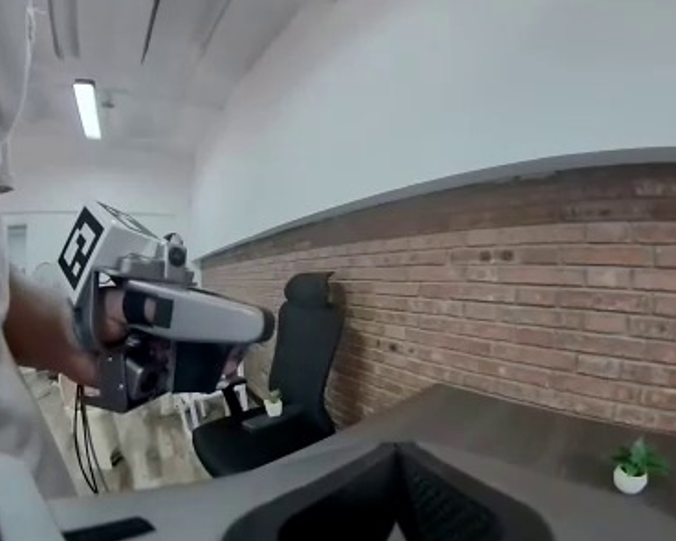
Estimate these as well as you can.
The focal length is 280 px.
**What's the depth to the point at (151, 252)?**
The point at (151, 252) sits 231 millimetres from the camera.

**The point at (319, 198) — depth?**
The z-distance from the camera to the point at (319, 198) is 1293 millimetres.

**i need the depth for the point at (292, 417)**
Along the camera's viewing axis, the point at (292, 417) is 873 millimetres out.

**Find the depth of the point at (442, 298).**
Looking through the camera, the point at (442, 298) is about 900 millimetres away.

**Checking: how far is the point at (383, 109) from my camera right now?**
The point at (383, 109) has a depth from the camera of 977 millimetres.

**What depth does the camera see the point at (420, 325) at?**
From where the picture was taken, the point at (420, 325) is about 970 millimetres away.

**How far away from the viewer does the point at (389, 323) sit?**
The distance from the camera to the point at (389, 323) is 1096 millimetres.

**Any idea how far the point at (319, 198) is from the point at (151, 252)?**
The Euclidean distance from the point at (319, 198) to the point at (151, 252) measures 1109 millimetres.

